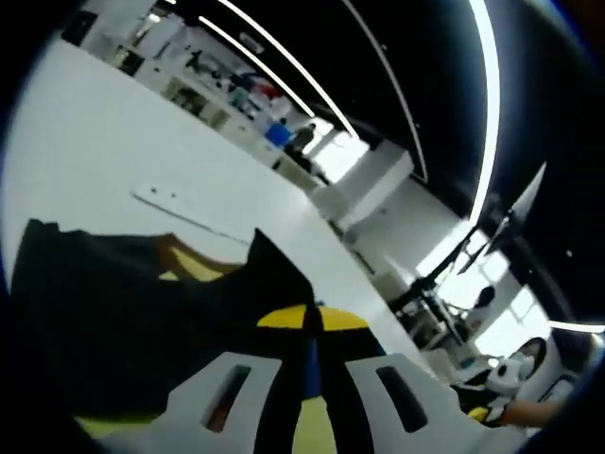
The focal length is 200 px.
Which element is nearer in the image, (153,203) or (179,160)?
(153,203)

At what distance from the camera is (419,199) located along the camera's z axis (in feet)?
14.356

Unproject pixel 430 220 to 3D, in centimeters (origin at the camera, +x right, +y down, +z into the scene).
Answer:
(278.2, -2.8, 406.7)

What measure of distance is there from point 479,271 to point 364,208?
3.043 metres

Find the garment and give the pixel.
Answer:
[142, 312]

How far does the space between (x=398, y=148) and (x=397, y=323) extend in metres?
4.284

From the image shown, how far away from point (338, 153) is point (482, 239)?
4.343 metres

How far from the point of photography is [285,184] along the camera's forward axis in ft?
2.953

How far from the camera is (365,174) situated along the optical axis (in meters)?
4.190

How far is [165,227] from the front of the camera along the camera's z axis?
189 millimetres

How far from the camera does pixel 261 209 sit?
460 mm

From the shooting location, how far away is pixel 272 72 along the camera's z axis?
4.792 meters

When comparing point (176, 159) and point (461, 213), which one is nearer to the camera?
point (176, 159)

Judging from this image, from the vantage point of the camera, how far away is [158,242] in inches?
6.27

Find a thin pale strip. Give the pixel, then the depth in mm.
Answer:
(184, 210), 239 mm

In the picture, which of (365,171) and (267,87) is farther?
(267,87)

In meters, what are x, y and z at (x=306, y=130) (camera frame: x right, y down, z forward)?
(-0.084, -2.071, 4.202)

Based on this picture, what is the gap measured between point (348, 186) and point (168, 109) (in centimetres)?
408.1

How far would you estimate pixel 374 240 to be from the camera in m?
4.533
